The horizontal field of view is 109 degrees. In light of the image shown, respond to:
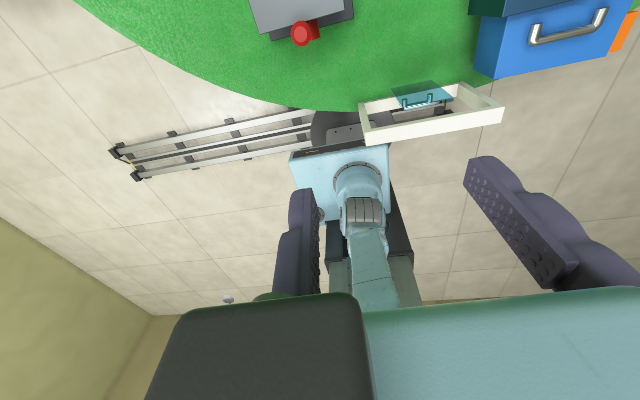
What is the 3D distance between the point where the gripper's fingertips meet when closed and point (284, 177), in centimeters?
161.3

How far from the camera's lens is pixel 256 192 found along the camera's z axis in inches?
71.25

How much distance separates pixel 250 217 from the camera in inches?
78.60

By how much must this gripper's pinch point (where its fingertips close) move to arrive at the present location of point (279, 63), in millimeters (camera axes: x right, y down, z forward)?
(-92, -314, 412)

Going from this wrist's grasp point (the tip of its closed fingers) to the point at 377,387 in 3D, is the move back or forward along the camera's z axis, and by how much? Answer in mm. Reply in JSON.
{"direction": "back", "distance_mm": 76}

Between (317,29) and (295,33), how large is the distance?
0.102 m

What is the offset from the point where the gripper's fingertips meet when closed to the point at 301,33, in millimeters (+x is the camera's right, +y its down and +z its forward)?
(-26, -247, 224)

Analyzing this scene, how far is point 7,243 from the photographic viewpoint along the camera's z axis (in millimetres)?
2180

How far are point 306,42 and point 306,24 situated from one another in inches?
0.86

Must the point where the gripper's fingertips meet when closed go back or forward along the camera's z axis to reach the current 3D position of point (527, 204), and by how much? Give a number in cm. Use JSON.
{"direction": "back", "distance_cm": 4.0}

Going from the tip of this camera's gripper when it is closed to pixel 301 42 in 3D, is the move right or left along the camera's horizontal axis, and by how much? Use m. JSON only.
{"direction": "left", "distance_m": 0.026}

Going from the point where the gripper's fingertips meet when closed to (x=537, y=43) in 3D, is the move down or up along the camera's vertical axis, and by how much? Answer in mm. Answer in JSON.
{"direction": "up", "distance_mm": 264}

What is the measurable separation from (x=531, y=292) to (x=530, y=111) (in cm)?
226.7

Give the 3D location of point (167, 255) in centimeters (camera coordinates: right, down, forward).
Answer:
(-161.4, 58.8, 243.5)

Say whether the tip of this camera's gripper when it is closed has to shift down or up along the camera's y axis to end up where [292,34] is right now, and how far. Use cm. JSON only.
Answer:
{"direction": "up", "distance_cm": 24.8}

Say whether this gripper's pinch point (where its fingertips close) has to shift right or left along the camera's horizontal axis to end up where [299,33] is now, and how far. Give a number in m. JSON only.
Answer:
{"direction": "left", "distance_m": 0.029}

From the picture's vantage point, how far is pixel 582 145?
1.430 meters

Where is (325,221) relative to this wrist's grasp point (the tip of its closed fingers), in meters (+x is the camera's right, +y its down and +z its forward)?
(0.024, 0.088, 0.814)

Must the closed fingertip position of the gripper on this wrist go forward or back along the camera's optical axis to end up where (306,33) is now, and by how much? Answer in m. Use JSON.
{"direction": "forward", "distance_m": 0.224}

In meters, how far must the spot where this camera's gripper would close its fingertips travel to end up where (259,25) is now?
0.378
